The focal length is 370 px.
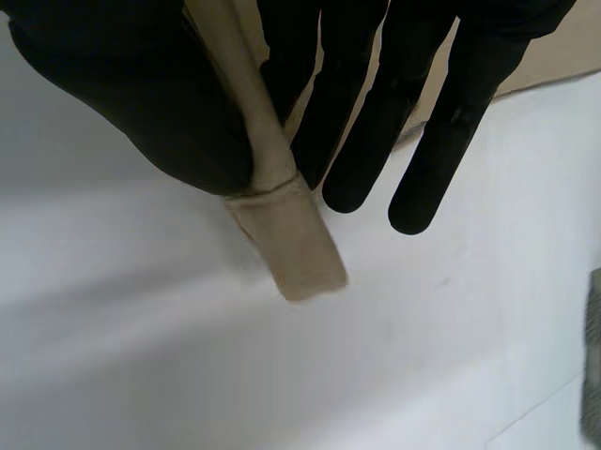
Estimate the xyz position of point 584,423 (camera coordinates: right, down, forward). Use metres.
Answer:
(0.254, 0.178, 0.325)

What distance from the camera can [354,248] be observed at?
208 millimetres

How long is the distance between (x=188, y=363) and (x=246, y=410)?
4.1 centimetres

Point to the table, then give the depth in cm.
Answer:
(141, 356), 16.1 cm

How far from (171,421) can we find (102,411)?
3.0 centimetres

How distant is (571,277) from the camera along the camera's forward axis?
1.026ft

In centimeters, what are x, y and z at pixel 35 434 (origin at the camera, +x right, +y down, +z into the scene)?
(-10.4, 8.4, 14.5)

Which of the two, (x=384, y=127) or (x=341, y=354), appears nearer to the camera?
(x=384, y=127)

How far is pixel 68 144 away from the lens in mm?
144

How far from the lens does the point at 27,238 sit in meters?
0.14

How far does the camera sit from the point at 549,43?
28.1cm

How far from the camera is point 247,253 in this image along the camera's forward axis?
7.05 inches

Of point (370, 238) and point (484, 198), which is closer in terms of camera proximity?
point (370, 238)

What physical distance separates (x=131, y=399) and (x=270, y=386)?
6.6cm

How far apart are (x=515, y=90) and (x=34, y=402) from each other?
0.33 metres

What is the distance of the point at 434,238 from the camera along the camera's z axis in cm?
23.6

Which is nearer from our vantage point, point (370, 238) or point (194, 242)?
point (194, 242)

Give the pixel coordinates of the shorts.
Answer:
(287, 234)

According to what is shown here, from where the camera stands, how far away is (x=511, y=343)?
0.28 metres
